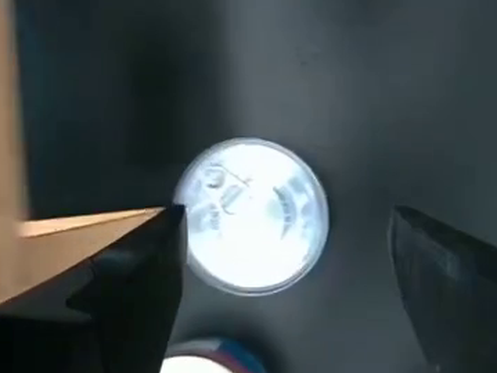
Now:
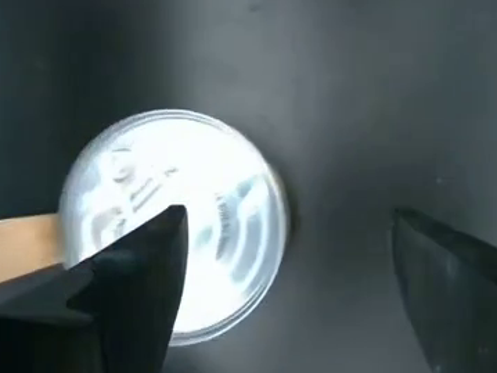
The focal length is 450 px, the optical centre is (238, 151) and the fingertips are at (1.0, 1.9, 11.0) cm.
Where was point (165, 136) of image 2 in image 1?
[245, 156]
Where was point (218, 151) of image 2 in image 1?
[280, 166]
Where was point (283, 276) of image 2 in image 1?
[325, 256]
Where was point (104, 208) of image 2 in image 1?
[203, 205]
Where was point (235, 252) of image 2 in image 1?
[294, 235]
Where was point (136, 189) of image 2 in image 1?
[224, 192]
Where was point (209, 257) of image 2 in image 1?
[277, 237]
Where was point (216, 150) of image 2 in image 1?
[279, 166]
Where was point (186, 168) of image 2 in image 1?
[258, 178]
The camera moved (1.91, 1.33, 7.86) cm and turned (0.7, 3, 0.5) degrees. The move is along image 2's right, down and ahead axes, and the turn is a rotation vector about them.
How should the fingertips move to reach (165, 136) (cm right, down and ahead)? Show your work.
Match in image 1: (245, 156)
Lens distortion: small
Without the rotation = (245, 156) rotated by (-0.7, -3, -0.5) degrees = (221, 162)
Parallax in x = 221 − 165 = 56 px
Pixels from centre = 221 − 238 = -17 px
Depth = (focal length × move right − pixels from centre × move ahead) ÷ parallax = (450 × 1.91 − (-17) × 7.86) ÷ 56 = (859.5 − (-133.62)) ÷ 56 = 993.12 ÷ 56 = 17.7 cm
Right of the camera = (x − centre x) × depth ÷ focal length = (165 − 238) × 17.7 ÷ 450 = -2.9 cm
Down from the camera = (y − centre y) × depth ÷ focal length = (136 − 151) × 17.7 ÷ 450 = -0.6 cm
From the fingertips = (right, down, depth) − fingertips = (-2.9, -0.6, 17.7) − (1.0, 1.9, 11.0) = (-3.9, -2.5, 6.7) cm
Would closing now pinch that exact spot? no
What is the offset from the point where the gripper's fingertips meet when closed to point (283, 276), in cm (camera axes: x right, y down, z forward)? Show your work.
Match in image 1: (325, 256)
Lens distortion: small
Without the rotation = (325, 256) rotated by (-0.7, -3, -0.5) degrees = (302, 260)
Parallax in x = 302 − 283 = 19 px
Pixels from centre = 302 − 238 = 64 px
Depth = (focal length × move right − pixels from centre × move ahead) ÷ parallax = (450 × 1.91 − 64 × 7.86) ÷ 19 = (859.5 − 503.04) ÷ 19 = 356.46 ÷ 19 = 18.8 cm
Right of the camera = (x − centre x) × depth ÷ focal length = (283 − 238) × 18.8 ÷ 450 = 1.9 cm
Down from the camera = (y − centre y) × depth ÷ focal length = (276 − 151) × 18.8 ÷ 450 = 5.2 cm
From the fingertips = (right, down, depth) − fingertips = (1.9, 5.2, 18.8) − (1.0, 1.9, 11.0) = (0.9, 3.3, 7.8) cm
Would closing now pinch that exact spot? no
